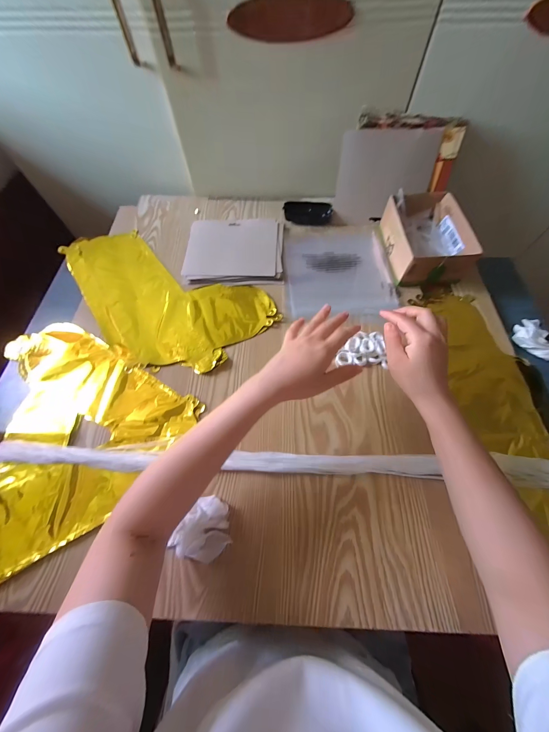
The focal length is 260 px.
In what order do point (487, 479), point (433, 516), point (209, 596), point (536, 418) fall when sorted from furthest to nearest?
point (536, 418) > point (433, 516) > point (209, 596) > point (487, 479)

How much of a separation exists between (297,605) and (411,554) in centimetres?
15.4

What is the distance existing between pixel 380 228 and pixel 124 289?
568mm

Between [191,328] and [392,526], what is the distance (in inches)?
17.40

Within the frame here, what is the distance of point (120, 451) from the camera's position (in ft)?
1.258

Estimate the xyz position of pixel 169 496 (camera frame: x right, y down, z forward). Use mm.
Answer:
(-106, 132, 263)

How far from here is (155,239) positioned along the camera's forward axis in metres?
0.605

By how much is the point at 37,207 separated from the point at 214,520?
1251mm

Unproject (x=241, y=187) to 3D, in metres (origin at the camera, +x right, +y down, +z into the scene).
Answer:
(-0.083, -0.448, 0.653)

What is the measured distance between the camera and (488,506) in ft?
0.885

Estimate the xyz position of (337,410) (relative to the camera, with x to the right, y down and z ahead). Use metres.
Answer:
(0.099, 0.070, 0.409)

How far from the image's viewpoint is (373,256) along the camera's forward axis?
1.851 ft

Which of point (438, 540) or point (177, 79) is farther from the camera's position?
point (177, 79)

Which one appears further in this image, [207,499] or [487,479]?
[207,499]

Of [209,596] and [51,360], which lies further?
[51,360]

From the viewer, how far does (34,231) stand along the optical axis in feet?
3.110

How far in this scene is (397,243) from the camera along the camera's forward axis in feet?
1.659

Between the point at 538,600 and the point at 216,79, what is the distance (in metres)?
0.867

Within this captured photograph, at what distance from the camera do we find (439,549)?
0.328m

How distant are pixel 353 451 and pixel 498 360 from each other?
0.289m

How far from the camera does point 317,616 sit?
11.86 inches

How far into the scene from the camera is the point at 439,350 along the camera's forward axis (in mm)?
295

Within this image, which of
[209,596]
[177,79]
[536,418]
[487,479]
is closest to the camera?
[487,479]
